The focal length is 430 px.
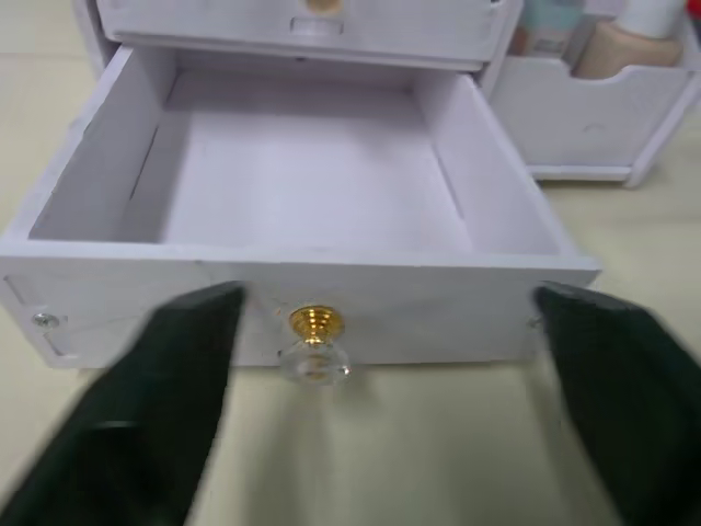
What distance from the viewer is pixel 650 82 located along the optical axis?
0.213 metres

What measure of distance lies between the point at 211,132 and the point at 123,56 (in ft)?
0.153

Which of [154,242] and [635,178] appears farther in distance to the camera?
[635,178]

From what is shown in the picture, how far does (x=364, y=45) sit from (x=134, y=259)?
0.126 m

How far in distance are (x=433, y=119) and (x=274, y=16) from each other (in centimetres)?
9.7

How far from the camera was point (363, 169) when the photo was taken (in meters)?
0.206

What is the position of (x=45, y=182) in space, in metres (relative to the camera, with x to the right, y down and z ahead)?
(-0.077, -0.020, 0.108)

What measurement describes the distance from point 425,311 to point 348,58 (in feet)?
0.379

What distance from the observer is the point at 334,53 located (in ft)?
0.569

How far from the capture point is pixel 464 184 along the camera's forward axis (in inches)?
6.97

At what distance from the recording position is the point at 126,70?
0.528ft

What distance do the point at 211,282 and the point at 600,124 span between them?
219mm

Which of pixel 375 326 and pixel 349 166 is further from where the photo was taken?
pixel 349 166

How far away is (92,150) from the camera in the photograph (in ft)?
0.422

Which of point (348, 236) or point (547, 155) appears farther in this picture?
point (547, 155)

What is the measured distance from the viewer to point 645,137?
23.3cm

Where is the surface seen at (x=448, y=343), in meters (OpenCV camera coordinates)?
(0.030, 0.026, 0.133)

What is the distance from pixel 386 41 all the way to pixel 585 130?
0.124 m

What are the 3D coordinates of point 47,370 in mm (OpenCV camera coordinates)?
(-97, 35, 136)

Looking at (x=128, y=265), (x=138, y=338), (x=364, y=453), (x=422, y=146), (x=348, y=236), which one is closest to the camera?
(x=138, y=338)

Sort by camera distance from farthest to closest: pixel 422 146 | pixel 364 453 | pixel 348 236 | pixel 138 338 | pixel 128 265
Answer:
pixel 422 146
pixel 348 236
pixel 364 453
pixel 128 265
pixel 138 338

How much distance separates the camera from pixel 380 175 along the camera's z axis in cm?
19.8

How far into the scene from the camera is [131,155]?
165 millimetres
